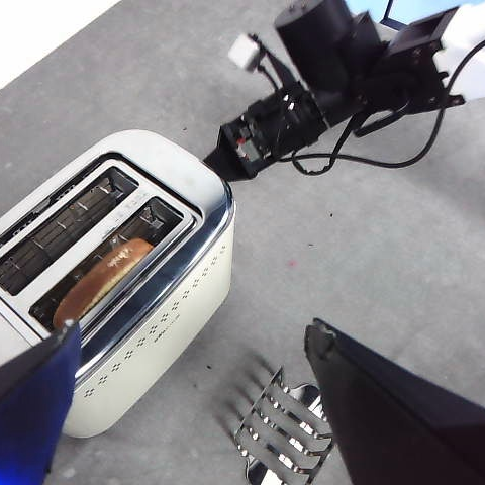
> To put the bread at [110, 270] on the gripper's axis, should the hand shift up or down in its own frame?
down
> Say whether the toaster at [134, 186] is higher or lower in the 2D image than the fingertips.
higher
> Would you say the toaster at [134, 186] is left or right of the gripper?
left
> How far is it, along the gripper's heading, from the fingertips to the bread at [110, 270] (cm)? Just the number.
21.9
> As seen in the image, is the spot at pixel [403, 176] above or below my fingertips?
above
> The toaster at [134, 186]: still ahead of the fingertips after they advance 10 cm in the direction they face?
yes
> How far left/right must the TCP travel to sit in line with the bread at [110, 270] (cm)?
left 6.8
